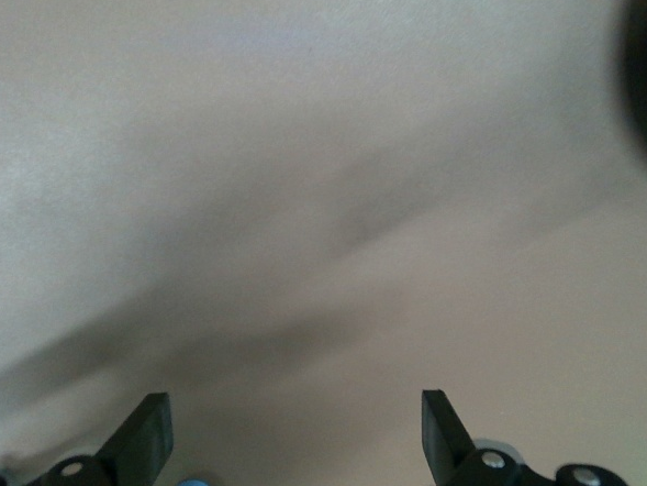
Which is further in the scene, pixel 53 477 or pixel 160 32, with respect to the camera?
pixel 160 32

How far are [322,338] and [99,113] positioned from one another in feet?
0.574

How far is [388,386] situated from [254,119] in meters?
0.189

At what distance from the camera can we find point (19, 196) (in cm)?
22.4

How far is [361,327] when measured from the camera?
26.4 cm

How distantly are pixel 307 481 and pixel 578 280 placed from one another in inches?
9.27

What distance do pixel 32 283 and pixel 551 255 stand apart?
304 mm

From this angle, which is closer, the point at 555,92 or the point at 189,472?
the point at 555,92

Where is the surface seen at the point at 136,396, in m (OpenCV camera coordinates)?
(-0.123, 0.101, 0.278)

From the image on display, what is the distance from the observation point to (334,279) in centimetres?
25.0

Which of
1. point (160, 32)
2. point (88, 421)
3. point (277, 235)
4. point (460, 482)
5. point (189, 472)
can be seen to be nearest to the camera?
point (460, 482)

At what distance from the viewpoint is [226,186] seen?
0.226m

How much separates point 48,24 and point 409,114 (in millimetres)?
175

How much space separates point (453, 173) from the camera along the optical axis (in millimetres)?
228

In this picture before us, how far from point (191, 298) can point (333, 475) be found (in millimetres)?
175

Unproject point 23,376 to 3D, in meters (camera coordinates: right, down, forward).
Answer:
(-0.191, 0.085, 0.269)

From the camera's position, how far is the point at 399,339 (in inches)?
10.56

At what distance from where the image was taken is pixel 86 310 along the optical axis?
252 mm

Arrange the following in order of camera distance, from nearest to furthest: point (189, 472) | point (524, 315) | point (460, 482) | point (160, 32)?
point (460, 482) → point (160, 32) → point (524, 315) → point (189, 472)

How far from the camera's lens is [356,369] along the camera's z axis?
276 millimetres

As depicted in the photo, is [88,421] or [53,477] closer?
[53,477]

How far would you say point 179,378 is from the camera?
274mm

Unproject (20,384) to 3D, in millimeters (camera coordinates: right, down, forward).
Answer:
(-195, 91, 271)
